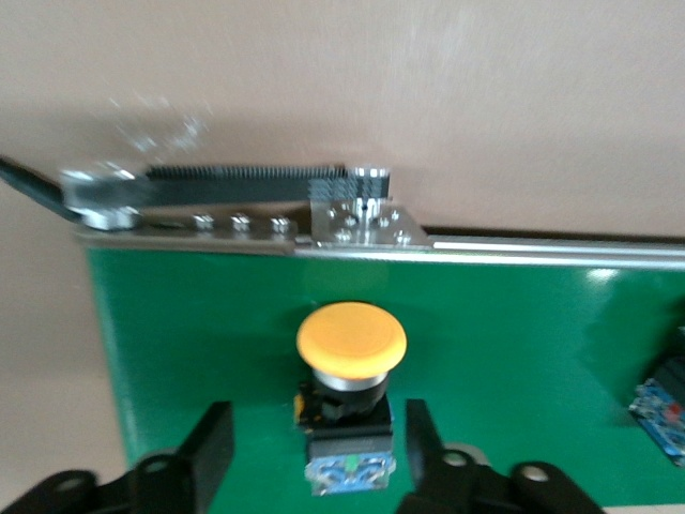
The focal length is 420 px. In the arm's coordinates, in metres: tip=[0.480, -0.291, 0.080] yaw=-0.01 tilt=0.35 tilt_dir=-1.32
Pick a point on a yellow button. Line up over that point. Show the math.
Yellow button: pixel (348, 339)
Where the gripper would land: (319, 417)
Gap right in the picture ≈ 0.013 m
Gap up in the picture ≈ 0.032 m
Picture right, in the arm's axes = (cos(yaw), sin(yaw)) = (cos(-0.01), sin(-0.01)) = (1.000, -0.010)
Picture up, in the arm's axes = (-sin(yaw), cos(yaw)) = (0.010, 1.000)
Move = gap right * picture right + gap up * picture up = 0.013 * (1.000, -0.010) + 0.032 * (0.010, 1.000) = (0.013, 0.032) m
New position = tip + move = (0.480, -0.291) + (0.013, 0.032) = (0.493, -0.259) m
Distance to move = sqrt(0.013^2 + 0.032^2) = 0.035 m
Lined up to begin with (within 0.02 m)? 0.035 >= 0.02, so no
